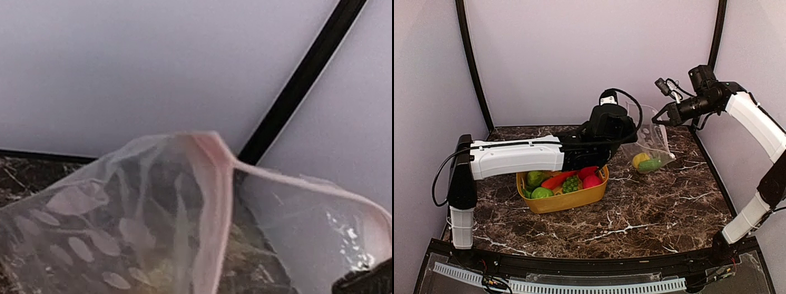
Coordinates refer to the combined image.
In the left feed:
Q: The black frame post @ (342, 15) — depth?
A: 24.2 inches
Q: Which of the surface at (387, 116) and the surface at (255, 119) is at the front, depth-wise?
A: the surface at (387, 116)
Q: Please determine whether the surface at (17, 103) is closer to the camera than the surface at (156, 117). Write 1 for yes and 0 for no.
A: 1
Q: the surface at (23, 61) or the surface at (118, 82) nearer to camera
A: the surface at (23, 61)
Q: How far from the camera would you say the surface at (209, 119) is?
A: 26.7 inches
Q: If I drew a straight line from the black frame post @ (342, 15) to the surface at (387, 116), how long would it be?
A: 7.7 inches
